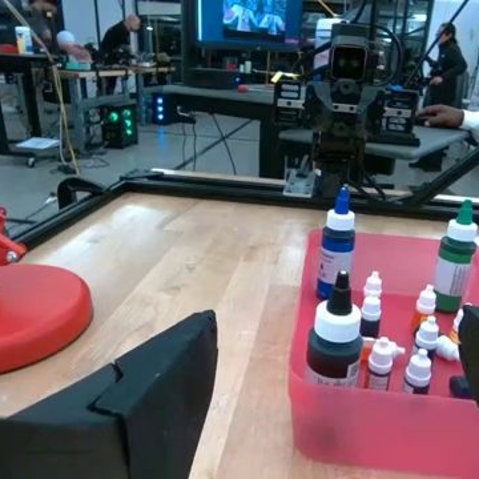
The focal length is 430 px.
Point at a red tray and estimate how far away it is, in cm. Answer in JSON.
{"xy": [390, 430], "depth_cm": 25.7}
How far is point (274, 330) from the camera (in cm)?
40.4
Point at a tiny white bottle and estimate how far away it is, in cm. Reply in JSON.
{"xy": [387, 351], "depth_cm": 31.9}
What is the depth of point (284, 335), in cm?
39.9
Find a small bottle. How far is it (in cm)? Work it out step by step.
Location: (458, 246)
Edge pixels: (445, 310), (467, 200)
Apparent size = sqrt((467 - 445)^2 + (310 - 200)^2) = 112 px
True size ≈ 11.7 cm
Depth = focal length * true size / apparent size = 430 * 11.7 / 112 = 44.9 cm
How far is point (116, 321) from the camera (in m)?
0.400
